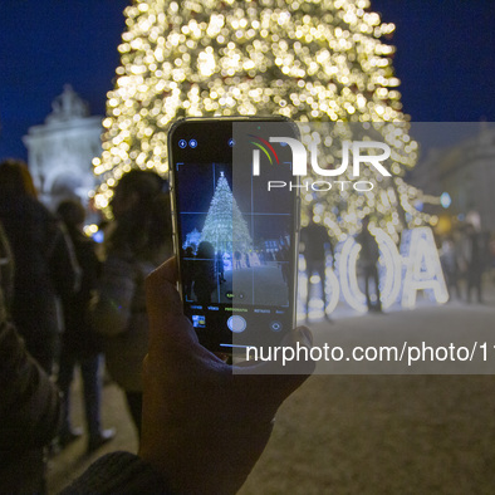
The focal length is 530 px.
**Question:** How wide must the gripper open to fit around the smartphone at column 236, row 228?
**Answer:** My estimate is 8 cm.

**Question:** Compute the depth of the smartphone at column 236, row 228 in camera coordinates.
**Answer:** I'd estimate 34 cm.

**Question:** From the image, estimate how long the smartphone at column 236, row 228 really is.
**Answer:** Around 15 cm, longest side.

